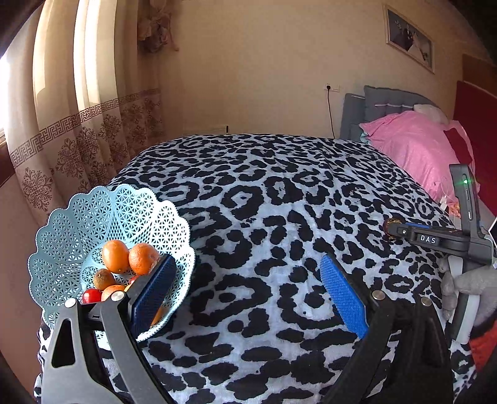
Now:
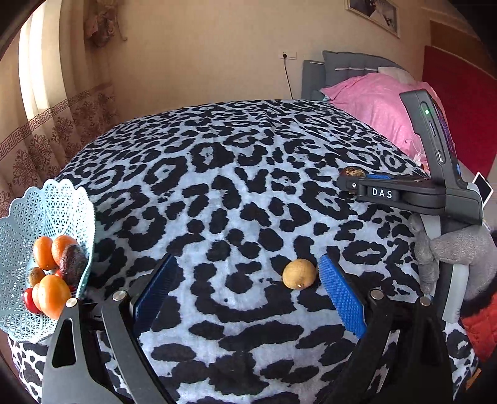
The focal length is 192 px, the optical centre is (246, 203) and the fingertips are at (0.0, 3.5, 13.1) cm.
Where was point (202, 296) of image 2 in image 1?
[286, 309]
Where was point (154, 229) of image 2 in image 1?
[240, 251]
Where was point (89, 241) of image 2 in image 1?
[174, 253]
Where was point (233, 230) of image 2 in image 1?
[309, 259]
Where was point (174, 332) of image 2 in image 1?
[264, 338]
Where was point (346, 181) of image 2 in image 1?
[397, 228]
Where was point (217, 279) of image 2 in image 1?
[298, 297]
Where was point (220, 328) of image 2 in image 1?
[300, 333]
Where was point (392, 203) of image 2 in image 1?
[431, 247]
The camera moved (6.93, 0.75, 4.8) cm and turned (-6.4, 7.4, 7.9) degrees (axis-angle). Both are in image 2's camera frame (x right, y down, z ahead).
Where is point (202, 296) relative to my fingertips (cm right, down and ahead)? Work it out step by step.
Same point in image 1: (286, 309)
Lens distortion: too large to triangulate
Depth ≈ 14.4 cm
Right of the camera ≈ -3.8 cm
Down from the camera ≈ 7.8 cm
Offset = (right, down, depth) − fingertips = (-3.8, 7.8, 14.4) − (0.0, 3.5, 13.1) = (-3.8, 4.3, 1.3) cm
Would the fingertips close on that exact spot? no
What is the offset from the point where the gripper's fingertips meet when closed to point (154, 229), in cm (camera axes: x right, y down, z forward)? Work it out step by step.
Same point in image 1: (240, 251)
Lens distortion: too large to triangulate
Depth ≈ 19.1 cm
Right of the camera ≈ -10.1 cm
Down from the camera ≈ 2.8 cm
Offset = (right, down, depth) − fingertips = (-10.1, 2.8, 19.1) − (0.0, 3.5, 13.1) = (-10.1, -0.7, 6.0) cm
Would the fingertips close on that exact spot? no
